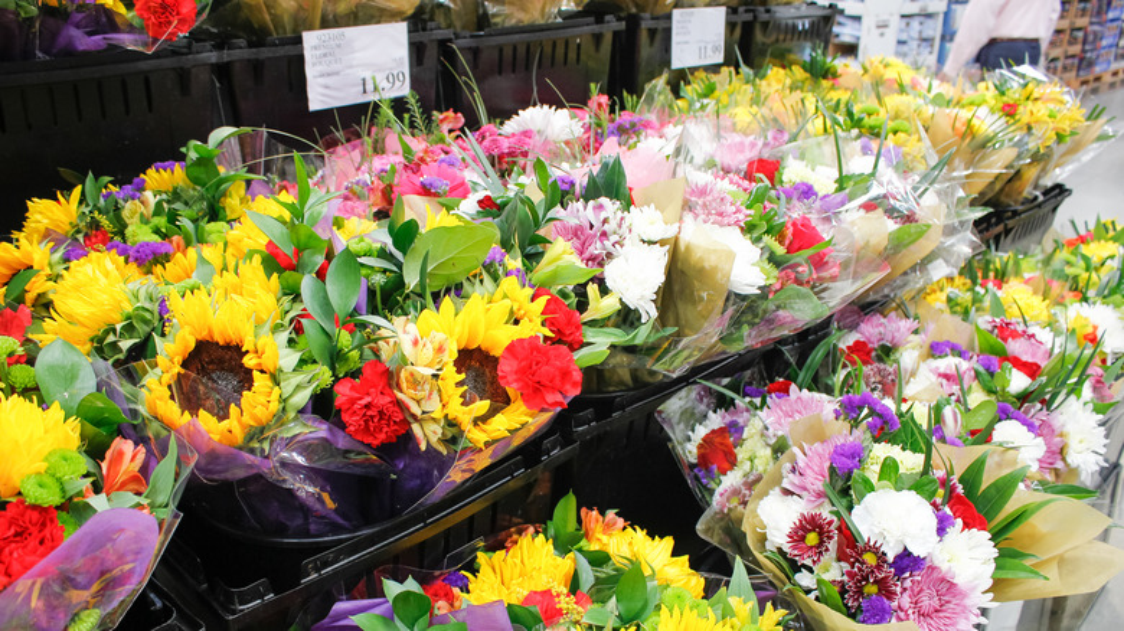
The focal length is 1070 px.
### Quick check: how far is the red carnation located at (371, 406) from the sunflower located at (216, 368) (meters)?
0.136 meters.

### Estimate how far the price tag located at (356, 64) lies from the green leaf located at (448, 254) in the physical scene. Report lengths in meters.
0.718 meters.

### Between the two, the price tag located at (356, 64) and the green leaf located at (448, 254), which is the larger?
The price tag.

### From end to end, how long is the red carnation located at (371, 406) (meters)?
0.066 meters.

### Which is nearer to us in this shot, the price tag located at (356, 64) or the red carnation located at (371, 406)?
The red carnation.

